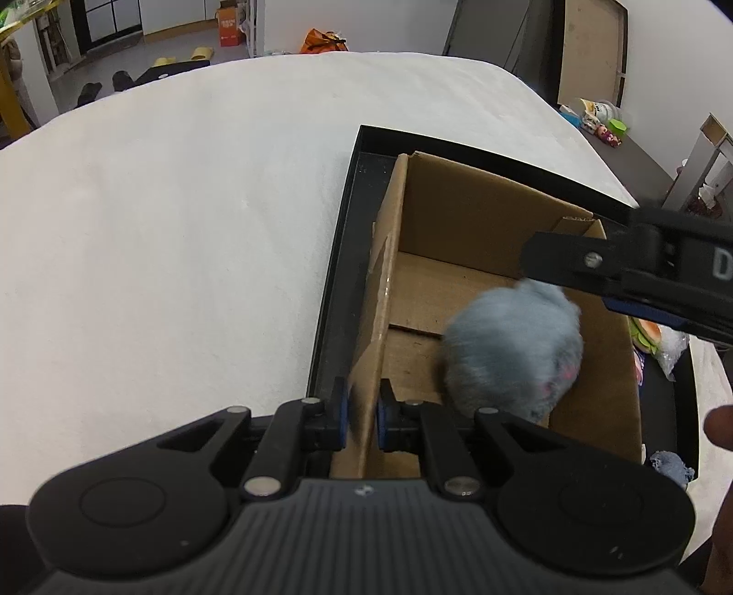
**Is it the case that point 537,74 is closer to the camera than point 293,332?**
no

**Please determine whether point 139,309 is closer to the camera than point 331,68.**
yes

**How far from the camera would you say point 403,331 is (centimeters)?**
The image puts point 403,331 at a depth of 22 cm.

